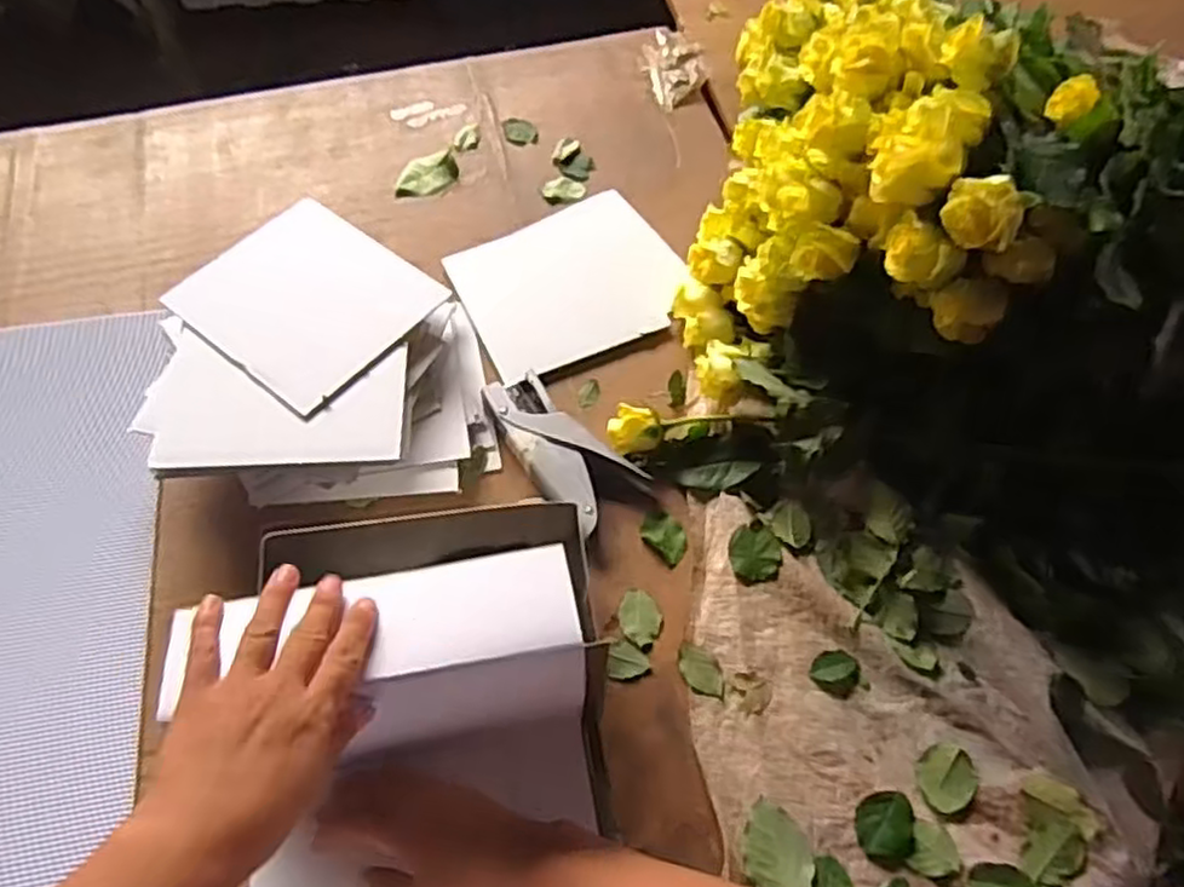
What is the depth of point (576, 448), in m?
0.656
